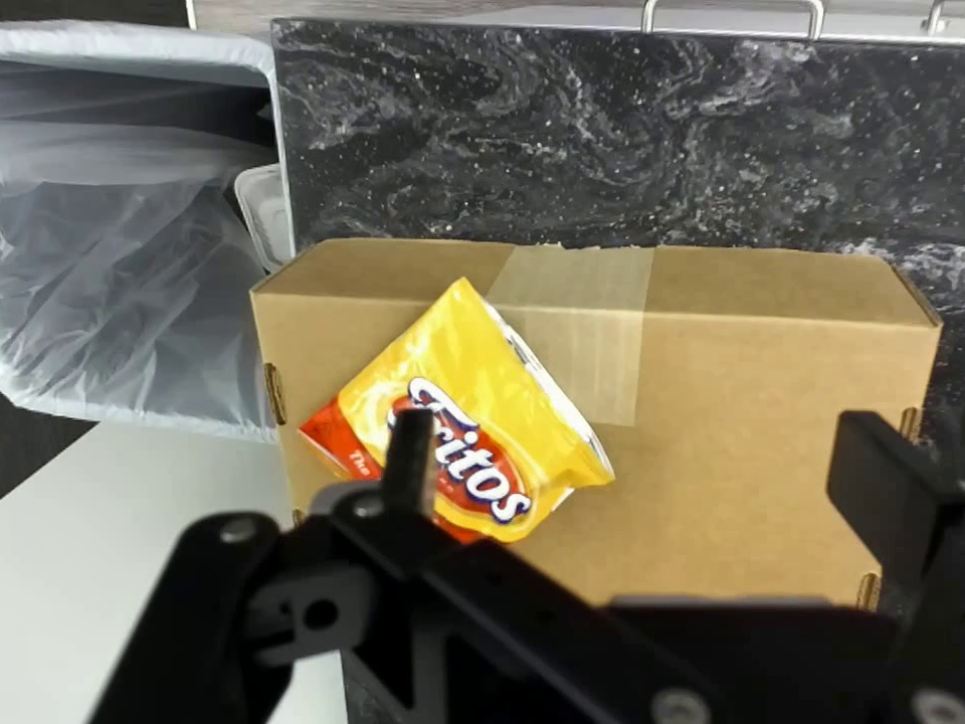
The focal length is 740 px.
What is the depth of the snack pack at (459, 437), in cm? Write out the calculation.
Real size ≈ 11.2 cm
Edges: (381, 353), (538, 523)
Size in the image = √((538 - 381)² + (523 - 353)²) = 231 px
Distance = focal length × real size / size in the image = 740 × 11.2 / 231 = 35.9 cm
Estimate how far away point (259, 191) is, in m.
1.00
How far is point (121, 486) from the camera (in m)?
1.05
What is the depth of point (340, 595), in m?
0.11
